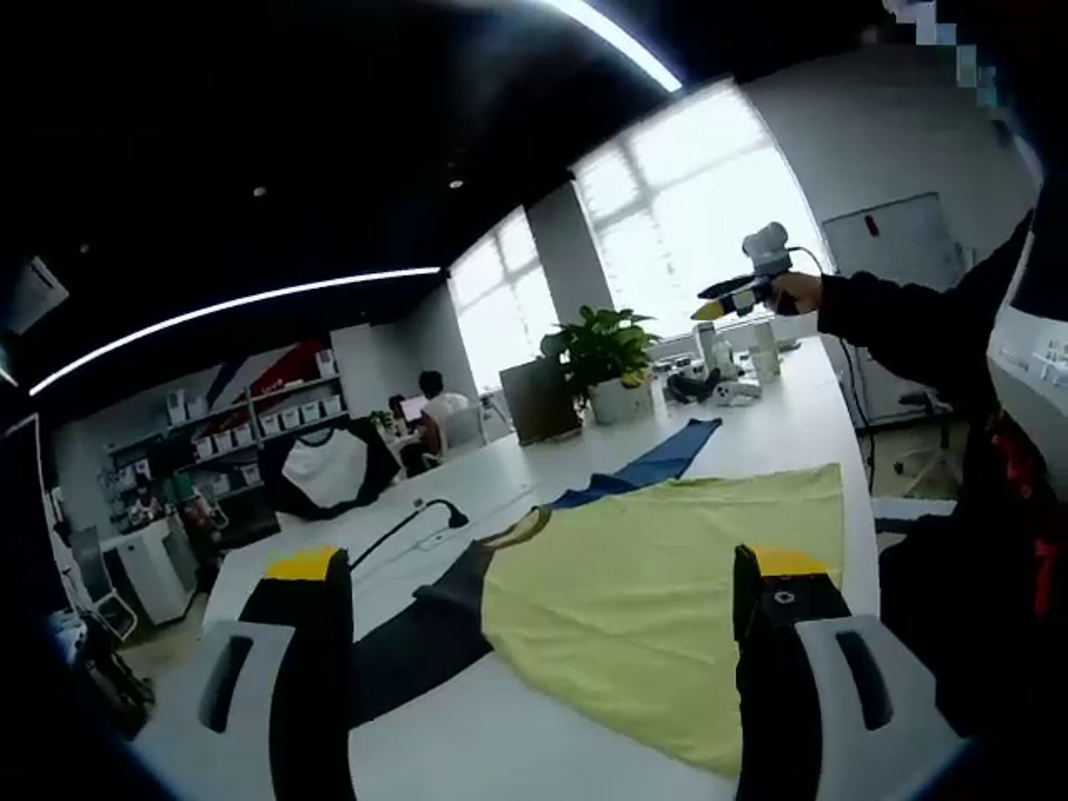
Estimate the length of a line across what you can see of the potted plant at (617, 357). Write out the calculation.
Physical size ≈ 31.4 cm
Endpoints: (570, 391), (651, 334)
Size in pixels = √((651 - 570)² + (391 - 334)²) = 99 px
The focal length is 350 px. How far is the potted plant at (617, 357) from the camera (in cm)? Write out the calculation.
Distance = focal length · physical size / size in pixels = 350 · 31.4 / 99 = 111.0 cm
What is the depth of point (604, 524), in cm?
42.5
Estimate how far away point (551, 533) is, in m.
0.44
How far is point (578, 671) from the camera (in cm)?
19.5
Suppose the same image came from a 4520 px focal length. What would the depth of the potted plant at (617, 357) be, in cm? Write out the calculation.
Distance = focal length · physical size / size in pixels = 4520 · 31.4 / 99 = 1433.6 cm
